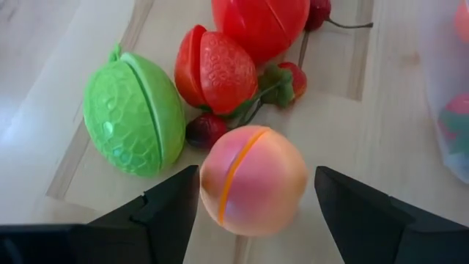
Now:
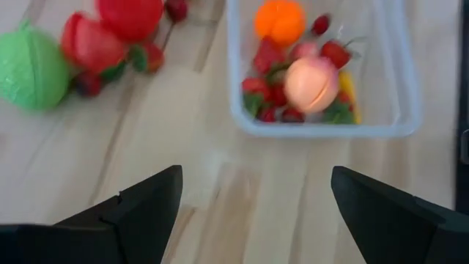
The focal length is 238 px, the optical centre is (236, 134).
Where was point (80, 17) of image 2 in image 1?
[203, 31]
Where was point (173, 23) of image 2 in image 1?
[306, 30]
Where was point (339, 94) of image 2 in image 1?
out of view
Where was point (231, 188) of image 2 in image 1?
out of view
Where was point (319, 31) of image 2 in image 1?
out of view
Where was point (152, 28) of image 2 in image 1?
[294, 39]
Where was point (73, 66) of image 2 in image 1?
[190, 105]
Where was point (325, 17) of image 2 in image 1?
out of view
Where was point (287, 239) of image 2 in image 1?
out of view
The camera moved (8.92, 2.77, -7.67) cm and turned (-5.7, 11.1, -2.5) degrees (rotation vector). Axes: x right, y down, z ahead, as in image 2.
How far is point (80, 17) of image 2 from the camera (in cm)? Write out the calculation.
Match in image 1: (203, 31)
Lens distortion: small
With the camera's turn undone = (203, 31) rotated by (5.7, -11.1, 2.5) degrees = (157, -7)
Parallax in x = 157 - 80 = 77 px
Pixels from centre = 157 - 236 = -79 px
Depth = (focal length * move right - pixels from centre * move ahead) / parallax = (238 * 8.92 - (-79) * (-7.67)) / 77 = (2122.96 - 605.93) / 77 = 1517.03 / 77 = 19.7 cm
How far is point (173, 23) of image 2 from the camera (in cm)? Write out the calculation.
Match in image 1: (306, 30)
Lens distortion: small
With the camera's turn undone = (306, 30) rotated by (5.7, -11.1, 2.5) degrees = (265, 8)
Parallax in x = 265 - 173 = 92 px
Pixels from centre = 265 - 236 = 29 px
Depth = (focal length * move right - pixels from centre * move ahead) / parallax = (238 * 8.92 - 29 * (-7.67)) / 92 = (2122.96 - (-222.43)) / 92 = 2345.39 / 92 = 25.5 cm
